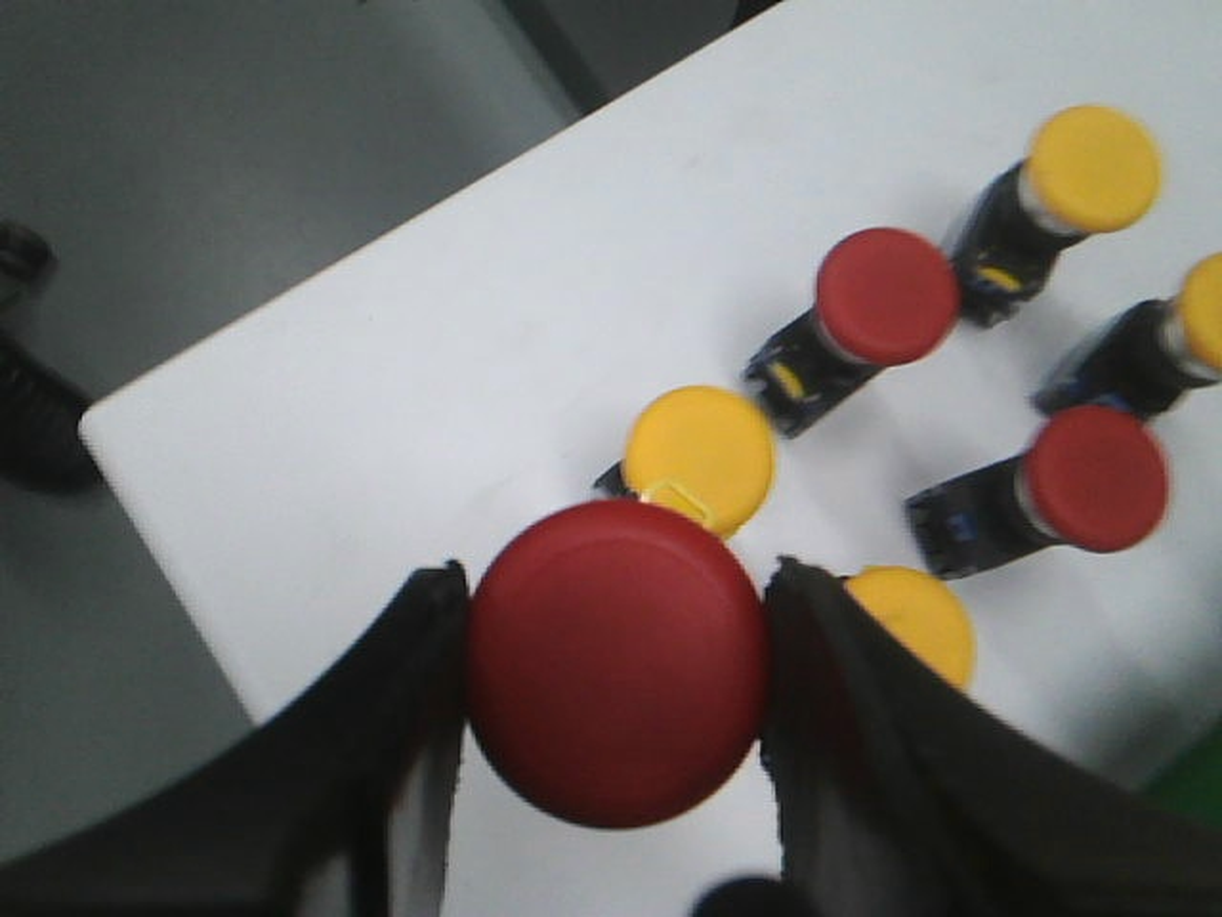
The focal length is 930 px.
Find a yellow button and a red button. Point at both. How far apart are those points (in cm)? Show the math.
Yellow button: pixel (697, 457), depth ≈ 23.0 cm
Red button: pixel (617, 639), depth ≈ 11.3 cm
Offset in the image plane ≈ 2.6 cm
Depth offset = 23.0 - 11.3 = 11.7 cm
Distance = sqrt(offset in the image plane^2 + depth offset^2) = sqrt(2.6^2 + 11.7^2) = 12.0 cm
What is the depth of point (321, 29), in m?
1.209
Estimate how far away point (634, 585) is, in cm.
11.5
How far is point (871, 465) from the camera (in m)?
0.314
